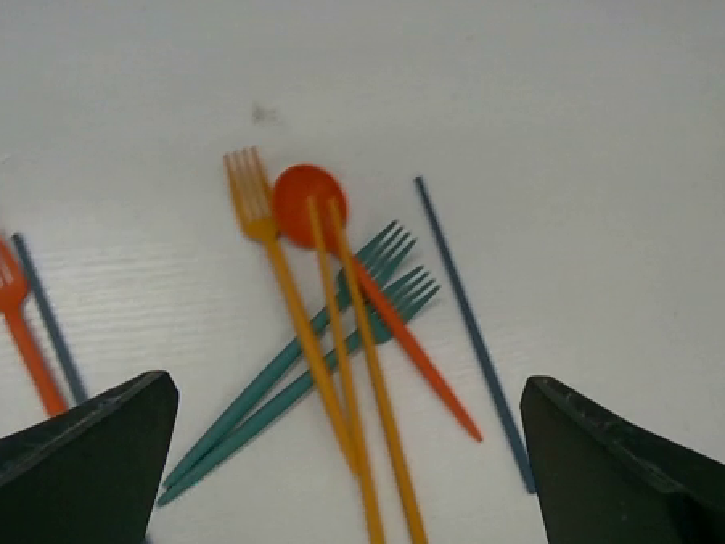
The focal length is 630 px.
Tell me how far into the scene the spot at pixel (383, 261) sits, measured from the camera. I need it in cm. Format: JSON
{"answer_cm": 34.6}
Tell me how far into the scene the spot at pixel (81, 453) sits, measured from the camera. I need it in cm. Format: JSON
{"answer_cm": 10.3}
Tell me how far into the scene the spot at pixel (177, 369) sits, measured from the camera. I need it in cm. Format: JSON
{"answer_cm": 31.2}
